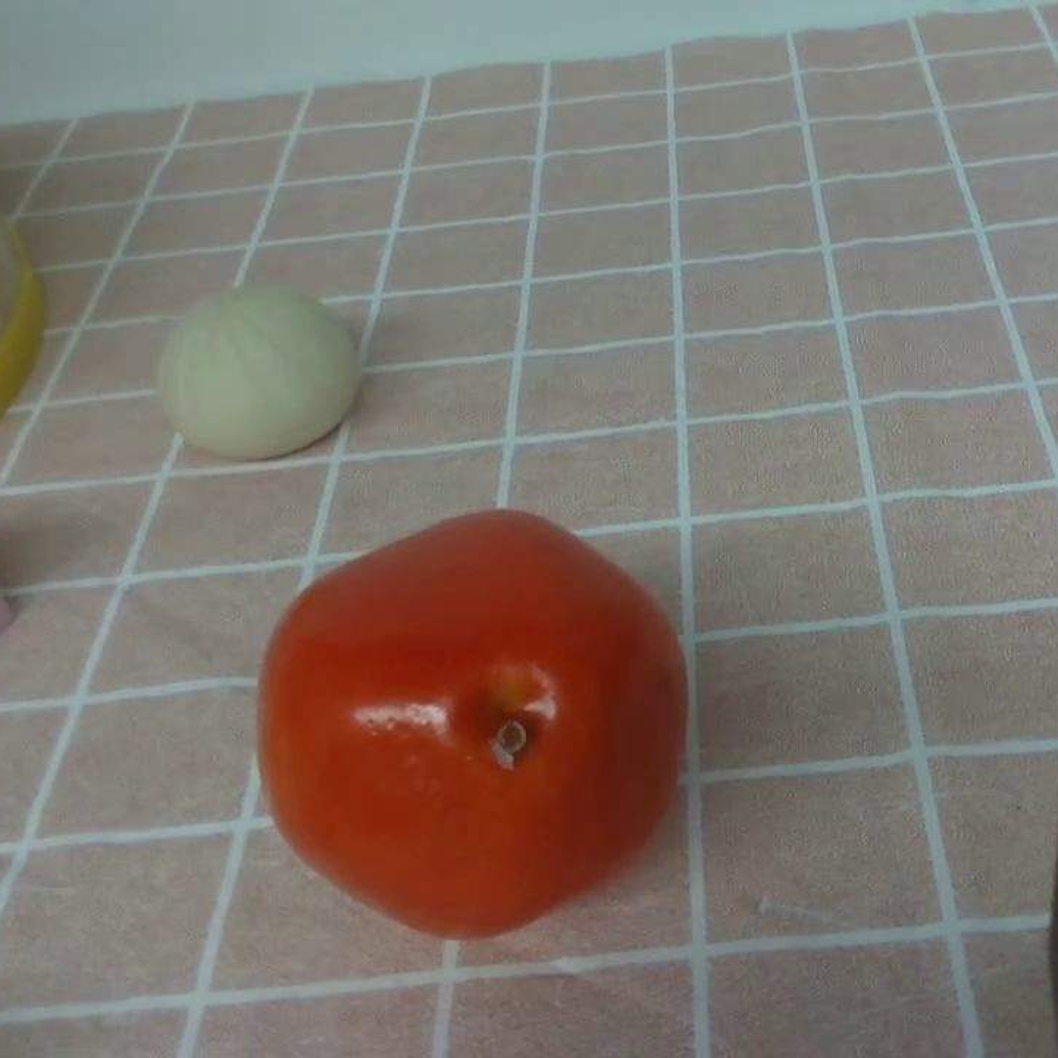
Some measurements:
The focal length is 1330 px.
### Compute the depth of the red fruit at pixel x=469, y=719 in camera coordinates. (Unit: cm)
22.0 centimeters

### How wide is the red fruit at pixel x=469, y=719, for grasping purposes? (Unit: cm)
7.8 centimeters

